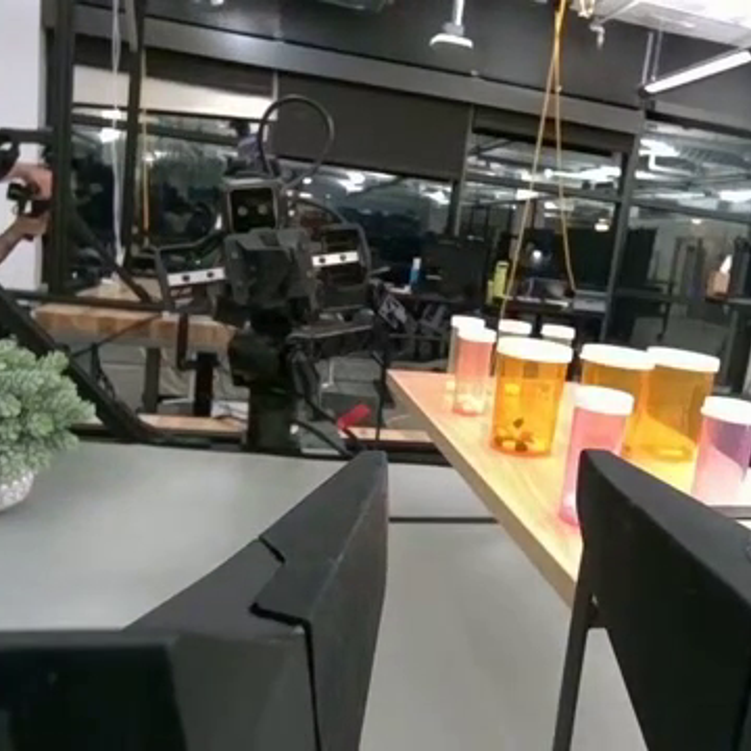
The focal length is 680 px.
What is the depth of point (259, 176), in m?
0.62
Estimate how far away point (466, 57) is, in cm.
435.8
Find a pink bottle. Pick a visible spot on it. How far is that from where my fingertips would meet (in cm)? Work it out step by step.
Where the fingertips would meet: pixel (500, 485), depth ≈ 10.9 cm
Pink bottle: pixel (733, 416), depth ≈ 31.2 cm
Forward = object depth − fingertip depth = 31.2 − 10.9 = 20.3 cm
Right of the fingertips ≈ 12.8 cm
Down from the fingertips ≈ 0.3 cm
Total distance = √(forward² + right² + down²) = √(20.3² + 12.8² + 0.3²) = 24.0 cm
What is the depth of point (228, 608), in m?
0.06
